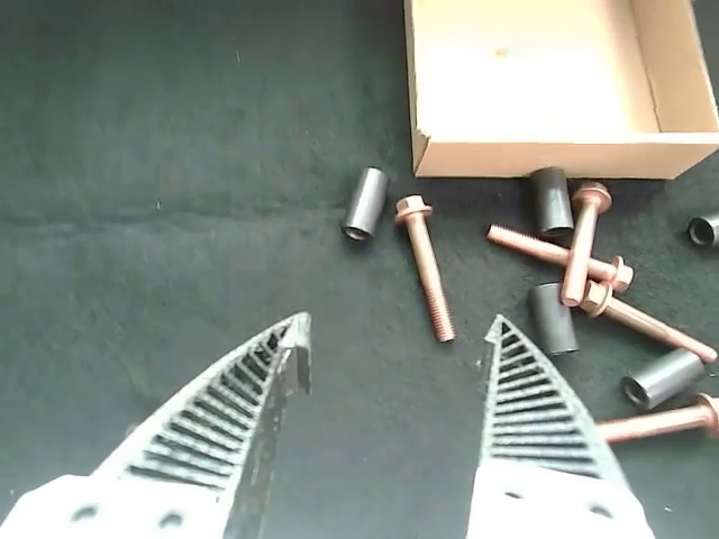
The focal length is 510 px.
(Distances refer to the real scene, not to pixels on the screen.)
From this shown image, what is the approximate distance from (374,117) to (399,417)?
163mm

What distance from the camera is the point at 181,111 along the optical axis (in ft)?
0.92

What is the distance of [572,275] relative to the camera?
25.1 cm

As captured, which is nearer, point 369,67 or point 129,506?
point 129,506

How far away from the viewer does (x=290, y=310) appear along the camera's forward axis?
252mm

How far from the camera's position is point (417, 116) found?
0.26 meters

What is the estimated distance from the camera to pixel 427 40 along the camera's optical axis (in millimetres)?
301

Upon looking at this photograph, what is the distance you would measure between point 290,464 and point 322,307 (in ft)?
0.24

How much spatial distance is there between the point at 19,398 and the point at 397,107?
23.9 cm

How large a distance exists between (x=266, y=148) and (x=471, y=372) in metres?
0.16

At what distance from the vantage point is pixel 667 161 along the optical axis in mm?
263

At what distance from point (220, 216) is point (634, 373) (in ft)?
0.72

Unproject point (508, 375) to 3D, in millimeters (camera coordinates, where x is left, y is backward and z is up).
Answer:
(-33, -105, -24)

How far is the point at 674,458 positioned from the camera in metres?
0.24

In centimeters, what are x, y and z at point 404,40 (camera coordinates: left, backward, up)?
(-3.3, -30.7, 13.2)

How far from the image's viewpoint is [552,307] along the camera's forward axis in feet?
0.82

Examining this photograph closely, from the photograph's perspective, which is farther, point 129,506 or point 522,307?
point 522,307

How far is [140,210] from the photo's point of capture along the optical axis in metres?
0.26

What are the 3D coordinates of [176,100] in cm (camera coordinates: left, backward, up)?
(9.4, -28.1, 8.8)

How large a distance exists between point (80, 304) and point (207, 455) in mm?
189
